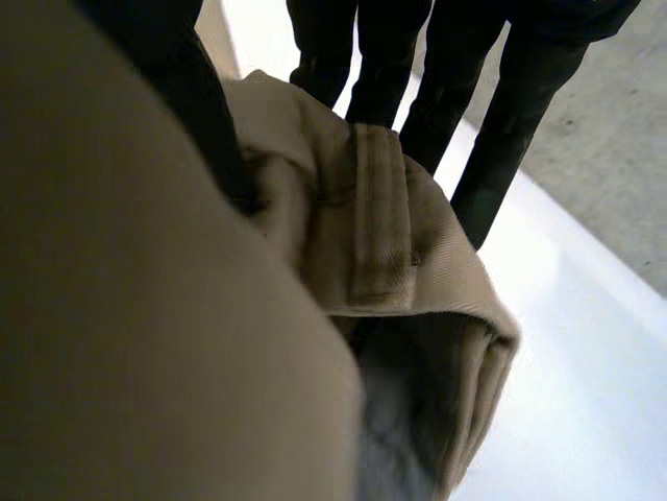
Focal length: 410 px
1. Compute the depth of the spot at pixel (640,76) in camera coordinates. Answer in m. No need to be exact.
I'd estimate 0.45 metres.
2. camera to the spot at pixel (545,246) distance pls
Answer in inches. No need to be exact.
Around 14 inches.
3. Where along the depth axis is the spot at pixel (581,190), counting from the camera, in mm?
About 512 millimetres.
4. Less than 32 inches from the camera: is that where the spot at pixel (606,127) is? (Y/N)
Y
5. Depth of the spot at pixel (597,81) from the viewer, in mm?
Somewhere near 471 millimetres.
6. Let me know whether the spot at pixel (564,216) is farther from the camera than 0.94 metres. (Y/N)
N
